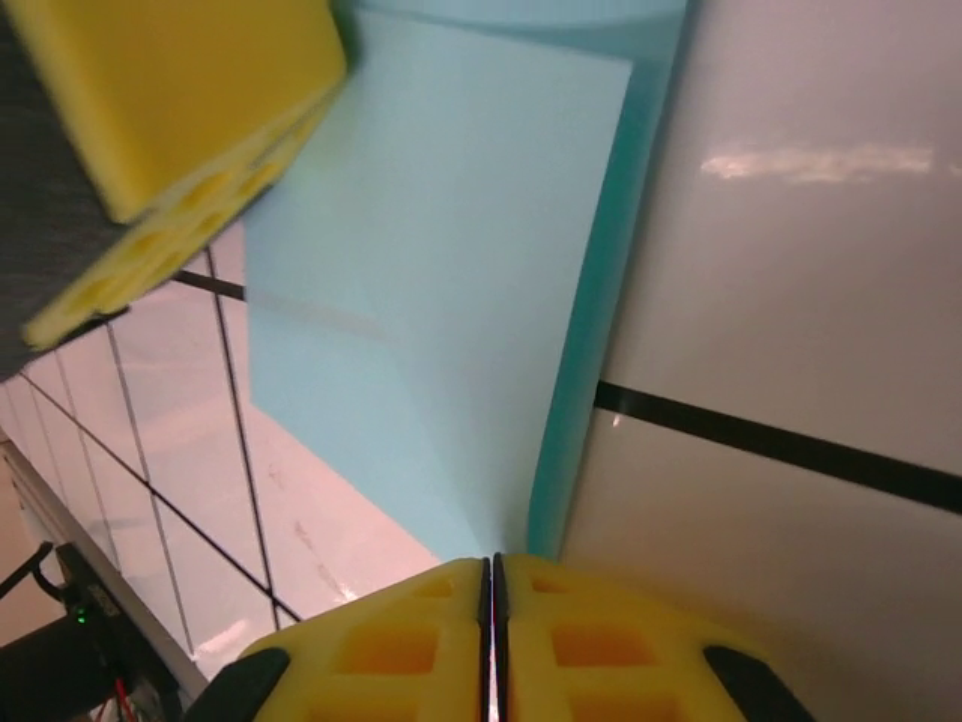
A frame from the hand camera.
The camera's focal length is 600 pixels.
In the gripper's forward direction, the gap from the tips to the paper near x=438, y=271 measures 0.024 metres.
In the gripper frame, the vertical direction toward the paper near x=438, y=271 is up.
